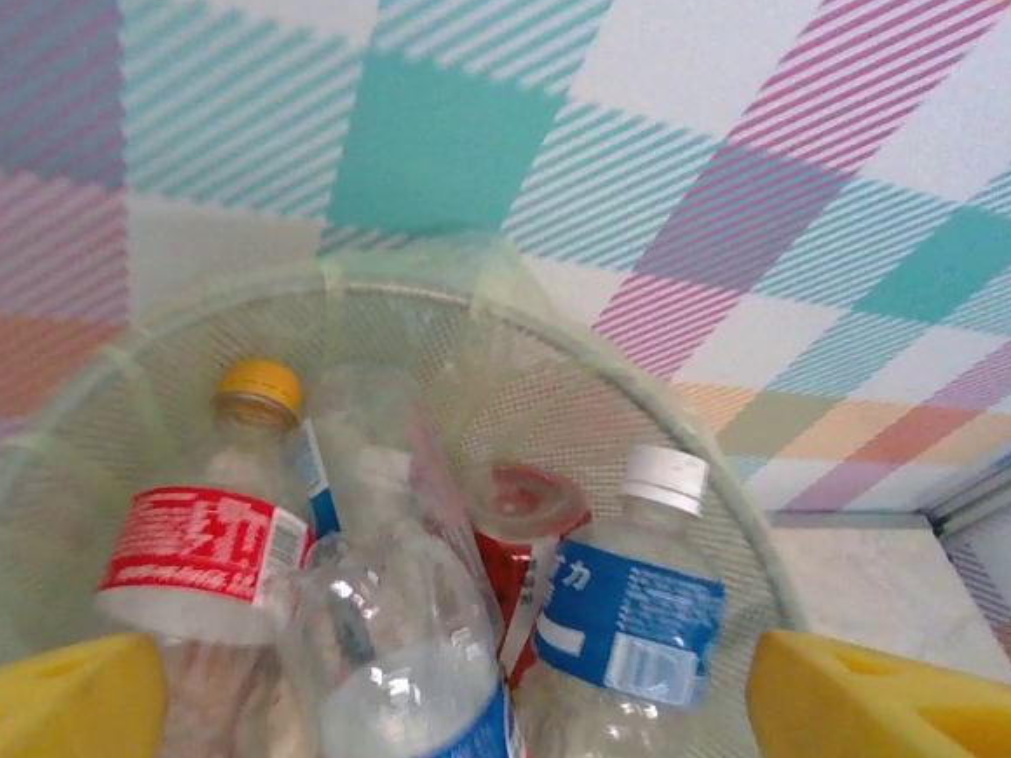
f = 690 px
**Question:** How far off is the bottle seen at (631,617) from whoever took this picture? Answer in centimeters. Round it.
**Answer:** 23 cm

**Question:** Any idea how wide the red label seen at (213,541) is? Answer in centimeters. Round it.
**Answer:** 3 cm

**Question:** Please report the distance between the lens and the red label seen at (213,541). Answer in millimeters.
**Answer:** 198 mm

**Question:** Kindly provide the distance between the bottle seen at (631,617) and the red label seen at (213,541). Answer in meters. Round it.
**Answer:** 0.14 m

